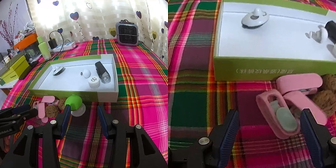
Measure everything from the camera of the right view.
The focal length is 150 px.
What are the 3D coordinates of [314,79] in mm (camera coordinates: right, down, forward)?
(65, -4, 143)

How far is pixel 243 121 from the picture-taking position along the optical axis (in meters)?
0.133

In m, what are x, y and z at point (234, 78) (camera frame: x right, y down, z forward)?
(-0.018, -0.006, 0.150)

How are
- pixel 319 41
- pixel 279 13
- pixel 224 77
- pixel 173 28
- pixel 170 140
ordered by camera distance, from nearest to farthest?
pixel 170 140
pixel 224 77
pixel 173 28
pixel 319 41
pixel 279 13

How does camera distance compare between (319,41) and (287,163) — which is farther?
(319,41)

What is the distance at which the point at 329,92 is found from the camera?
132mm

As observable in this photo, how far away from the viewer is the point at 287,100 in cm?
13.0

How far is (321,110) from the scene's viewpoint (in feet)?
0.409

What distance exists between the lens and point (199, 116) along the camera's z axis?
12.9cm

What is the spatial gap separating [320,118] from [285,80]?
5.0 centimetres

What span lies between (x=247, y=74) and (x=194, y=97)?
2.29 inches

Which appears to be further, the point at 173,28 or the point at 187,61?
the point at 173,28

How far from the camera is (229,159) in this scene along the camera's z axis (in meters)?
0.112

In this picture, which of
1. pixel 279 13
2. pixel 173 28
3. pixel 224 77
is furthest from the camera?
pixel 279 13

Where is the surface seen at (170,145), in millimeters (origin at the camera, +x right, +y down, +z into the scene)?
(-74, 55, 109)

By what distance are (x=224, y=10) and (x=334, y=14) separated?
216mm

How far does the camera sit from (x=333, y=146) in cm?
6.7

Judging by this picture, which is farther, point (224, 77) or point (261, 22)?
point (261, 22)

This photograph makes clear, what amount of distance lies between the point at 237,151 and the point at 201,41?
0.467 ft

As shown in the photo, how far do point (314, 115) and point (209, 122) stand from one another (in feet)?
0.310

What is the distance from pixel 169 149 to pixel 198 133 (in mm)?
51

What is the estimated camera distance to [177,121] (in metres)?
0.123

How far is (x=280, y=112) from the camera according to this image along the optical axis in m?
0.119
